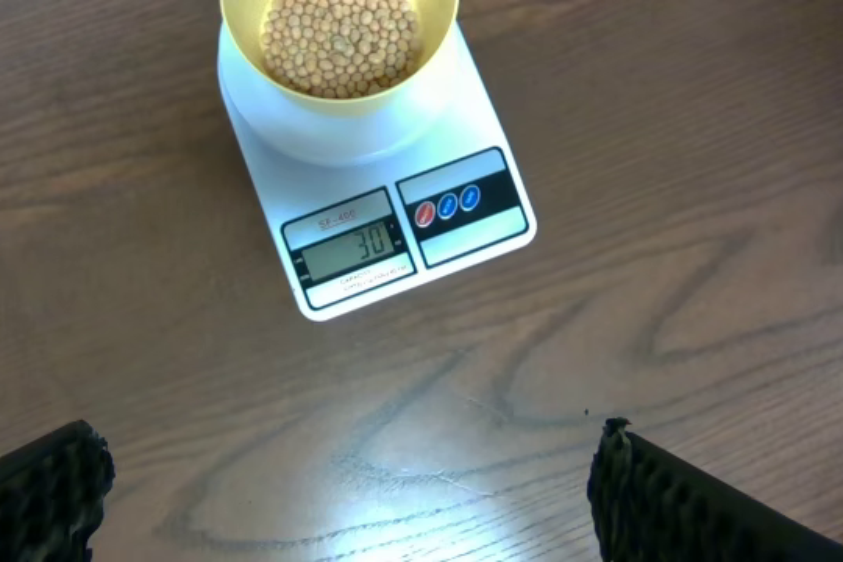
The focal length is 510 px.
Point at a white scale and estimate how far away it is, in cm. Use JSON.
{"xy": [391, 188], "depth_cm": 30.3}
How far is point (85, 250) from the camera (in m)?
0.324
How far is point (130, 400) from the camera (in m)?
0.314
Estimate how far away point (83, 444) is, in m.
0.088
